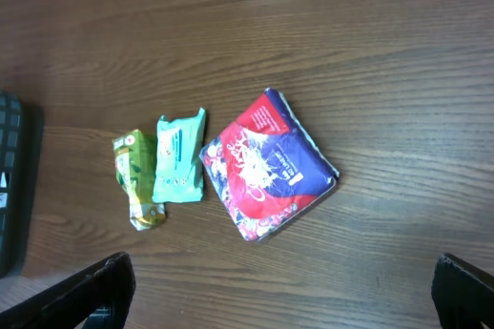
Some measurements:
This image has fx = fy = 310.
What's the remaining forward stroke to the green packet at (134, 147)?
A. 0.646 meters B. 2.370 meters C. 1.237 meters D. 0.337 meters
D. 0.337 meters
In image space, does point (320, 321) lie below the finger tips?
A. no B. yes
B. yes
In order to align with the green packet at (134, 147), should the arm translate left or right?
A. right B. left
B. left
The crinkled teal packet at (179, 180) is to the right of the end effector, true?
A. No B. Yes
A. No
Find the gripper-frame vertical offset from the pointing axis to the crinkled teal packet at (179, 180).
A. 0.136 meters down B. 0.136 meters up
A. 0.136 meters down
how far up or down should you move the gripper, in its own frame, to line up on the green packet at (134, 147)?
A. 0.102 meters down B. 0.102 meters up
A. 0.102 meters down
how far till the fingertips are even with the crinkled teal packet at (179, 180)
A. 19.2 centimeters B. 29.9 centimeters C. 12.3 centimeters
B. 29.9 centimeters
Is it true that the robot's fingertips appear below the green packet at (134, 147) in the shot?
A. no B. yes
B. yes
